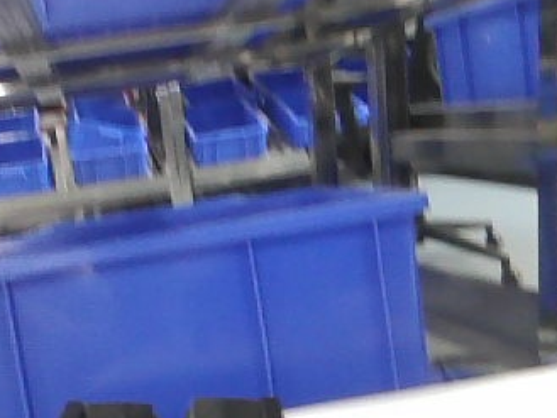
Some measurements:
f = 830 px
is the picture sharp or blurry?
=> pretty blurry
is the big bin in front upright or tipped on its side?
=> upright
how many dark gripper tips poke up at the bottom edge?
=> two
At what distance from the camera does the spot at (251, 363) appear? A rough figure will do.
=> Somewhere near 65 cm.
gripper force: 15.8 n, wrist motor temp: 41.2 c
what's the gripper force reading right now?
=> 15.8 n
